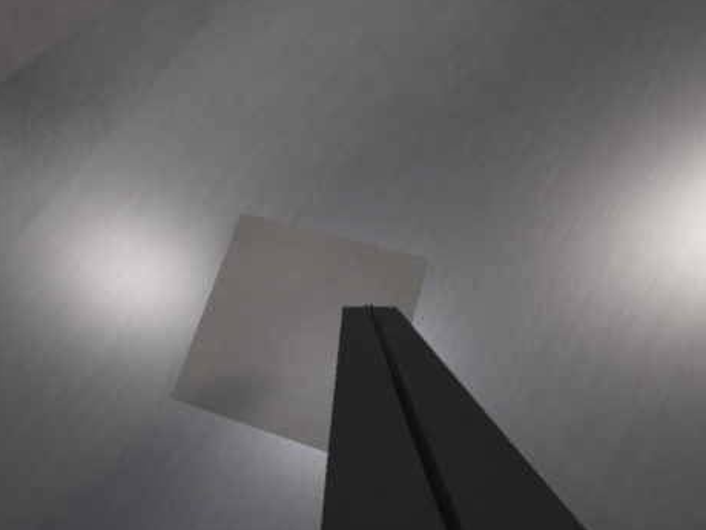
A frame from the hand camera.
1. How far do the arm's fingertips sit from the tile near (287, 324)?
My estimate: 4.7 cm.
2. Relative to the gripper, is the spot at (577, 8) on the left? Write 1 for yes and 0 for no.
0
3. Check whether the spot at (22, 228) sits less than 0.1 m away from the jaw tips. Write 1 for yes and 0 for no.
0
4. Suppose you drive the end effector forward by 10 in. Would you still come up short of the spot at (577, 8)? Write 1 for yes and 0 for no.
0
